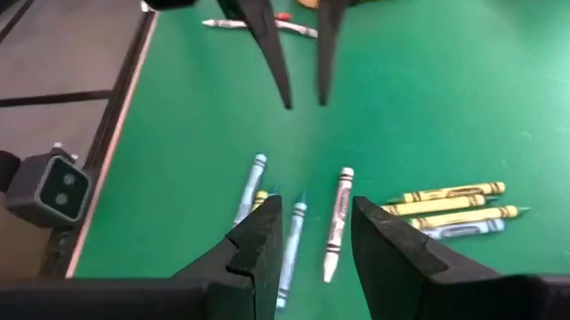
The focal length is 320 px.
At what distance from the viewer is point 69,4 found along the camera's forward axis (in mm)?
2243

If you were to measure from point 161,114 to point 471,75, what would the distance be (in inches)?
12.61

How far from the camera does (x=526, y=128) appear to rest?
272 millimetres

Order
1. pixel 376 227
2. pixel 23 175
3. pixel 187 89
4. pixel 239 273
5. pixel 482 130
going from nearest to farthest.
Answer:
pixel 239 273 < pixel 376 227 < pixel 23 175 < pixel 482 130 < pixel 187 89

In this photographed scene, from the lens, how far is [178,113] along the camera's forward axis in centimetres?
32.8

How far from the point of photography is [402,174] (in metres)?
0.261

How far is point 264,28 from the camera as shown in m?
0.165

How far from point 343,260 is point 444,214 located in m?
0.085

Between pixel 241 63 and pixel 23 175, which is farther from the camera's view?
pixel 241 63

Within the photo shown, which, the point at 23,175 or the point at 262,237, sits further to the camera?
the point at 23,175

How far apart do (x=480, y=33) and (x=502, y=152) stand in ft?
0.552

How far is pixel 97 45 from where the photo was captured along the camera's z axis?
1909 millimetres

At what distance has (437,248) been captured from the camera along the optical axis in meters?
0.069

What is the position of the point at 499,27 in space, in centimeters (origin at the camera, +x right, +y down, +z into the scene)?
(24.7, -15.2, 35.4)

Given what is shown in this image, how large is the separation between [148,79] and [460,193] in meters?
0.337

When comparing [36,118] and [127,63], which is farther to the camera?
[36,118]

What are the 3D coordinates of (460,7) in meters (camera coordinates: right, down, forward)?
(0.218, -0.190, 0.383)

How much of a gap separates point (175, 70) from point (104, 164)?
0.438ft

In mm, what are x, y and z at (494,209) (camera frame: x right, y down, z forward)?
(154, 36, 228)

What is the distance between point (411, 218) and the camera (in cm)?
23.5

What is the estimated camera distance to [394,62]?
338 millimetres

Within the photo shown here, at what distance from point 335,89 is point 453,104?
0.114 meters

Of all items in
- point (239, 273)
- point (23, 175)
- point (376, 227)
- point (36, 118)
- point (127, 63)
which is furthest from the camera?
point (36, 118)
